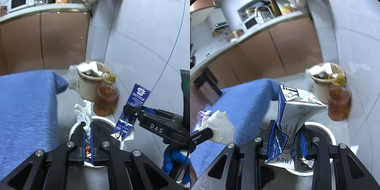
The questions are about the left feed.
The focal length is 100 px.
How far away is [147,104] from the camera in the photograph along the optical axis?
1.527ft

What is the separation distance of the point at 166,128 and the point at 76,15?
3.263 ft

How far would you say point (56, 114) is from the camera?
0.962 ft

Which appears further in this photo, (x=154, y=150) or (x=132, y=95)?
(x=154, y=150)

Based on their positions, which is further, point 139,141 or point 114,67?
point 114,67

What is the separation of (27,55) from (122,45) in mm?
896

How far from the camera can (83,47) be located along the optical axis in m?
0.958

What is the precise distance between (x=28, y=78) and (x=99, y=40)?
66.8 centimetres

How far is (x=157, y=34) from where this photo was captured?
1.075 feet

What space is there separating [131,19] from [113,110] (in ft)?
2.306

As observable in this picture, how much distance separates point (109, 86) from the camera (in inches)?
29.64

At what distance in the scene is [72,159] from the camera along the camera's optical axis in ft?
0.201

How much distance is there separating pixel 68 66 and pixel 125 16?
780mm

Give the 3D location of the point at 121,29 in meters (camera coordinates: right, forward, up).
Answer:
(0.191, 0.582, 0.458)

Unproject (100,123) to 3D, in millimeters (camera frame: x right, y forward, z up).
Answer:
(29, 501, -147)

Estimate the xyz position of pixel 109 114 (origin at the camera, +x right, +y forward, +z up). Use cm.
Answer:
(11.9, 83.1, -16.4)

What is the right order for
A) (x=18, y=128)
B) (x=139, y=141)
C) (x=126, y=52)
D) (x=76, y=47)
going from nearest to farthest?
(x=18, y=128)
(x=139, y=141)
(x=126, y=52)
(x=76, y=47)

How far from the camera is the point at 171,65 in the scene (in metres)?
0.300

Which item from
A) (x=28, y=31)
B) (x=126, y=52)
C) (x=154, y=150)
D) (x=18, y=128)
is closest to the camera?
(x=18, y=128)

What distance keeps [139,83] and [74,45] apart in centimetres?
73.8

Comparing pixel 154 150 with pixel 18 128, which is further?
pixel 154 150

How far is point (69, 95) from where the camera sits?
927 mm

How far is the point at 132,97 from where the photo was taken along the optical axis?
0.631ft
